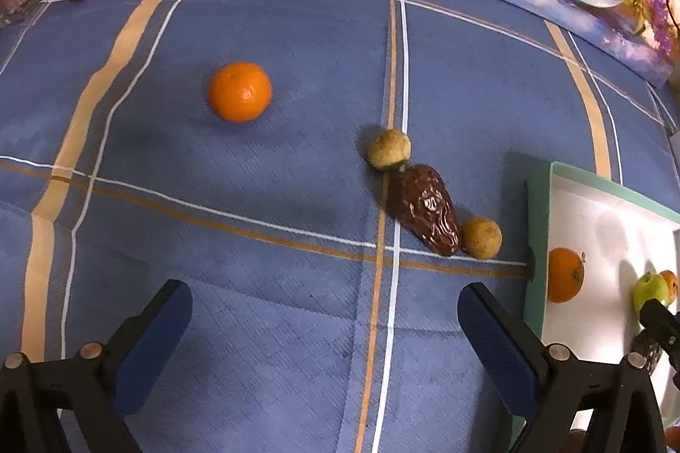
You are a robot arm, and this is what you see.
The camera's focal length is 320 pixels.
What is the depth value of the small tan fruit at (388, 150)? 18.1 centimeters
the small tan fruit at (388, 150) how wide 2.7 centimeters
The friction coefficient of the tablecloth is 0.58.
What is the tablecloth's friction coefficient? 0.58
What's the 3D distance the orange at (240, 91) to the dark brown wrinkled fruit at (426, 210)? 12.4 centimeters
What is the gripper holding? nothing
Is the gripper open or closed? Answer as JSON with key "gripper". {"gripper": "open"}
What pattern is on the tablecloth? crossing white and orange-tan stripes
